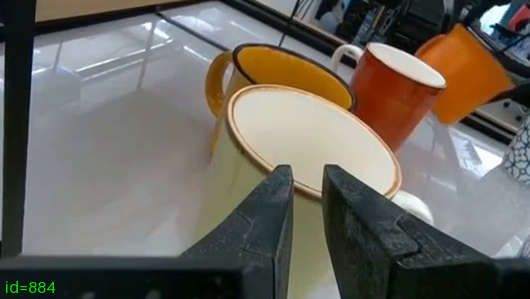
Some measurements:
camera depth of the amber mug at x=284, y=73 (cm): 36
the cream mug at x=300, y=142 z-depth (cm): 18
